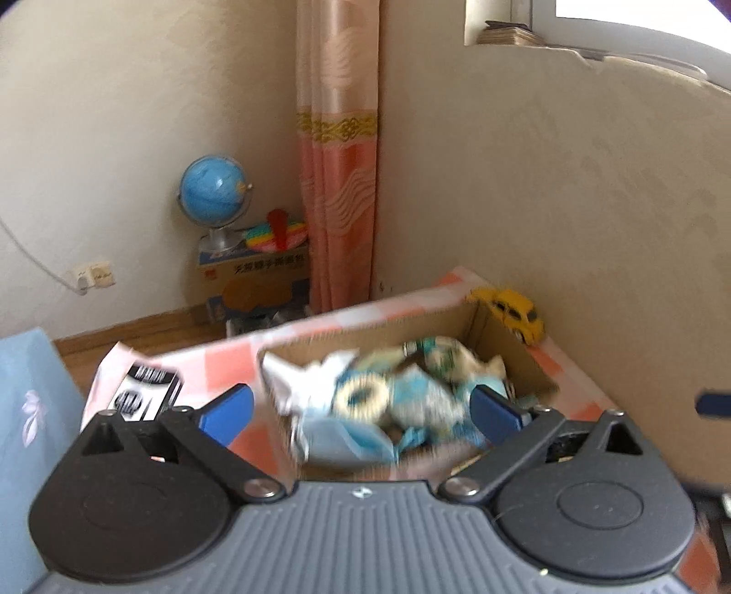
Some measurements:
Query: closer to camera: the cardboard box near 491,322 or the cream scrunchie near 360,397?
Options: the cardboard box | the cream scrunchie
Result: the cream scrunchie
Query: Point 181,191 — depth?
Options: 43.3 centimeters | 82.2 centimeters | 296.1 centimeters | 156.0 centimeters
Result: 82.2 centimeters
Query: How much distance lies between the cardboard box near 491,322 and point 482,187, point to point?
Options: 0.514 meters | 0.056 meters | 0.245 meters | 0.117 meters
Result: 0.245 meters
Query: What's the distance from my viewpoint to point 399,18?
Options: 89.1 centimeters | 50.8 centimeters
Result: 50.8 centimeters
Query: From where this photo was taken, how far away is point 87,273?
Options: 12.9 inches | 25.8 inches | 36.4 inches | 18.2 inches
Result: 36.4 inches
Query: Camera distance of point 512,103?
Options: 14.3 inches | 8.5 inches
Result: 14.3 inches
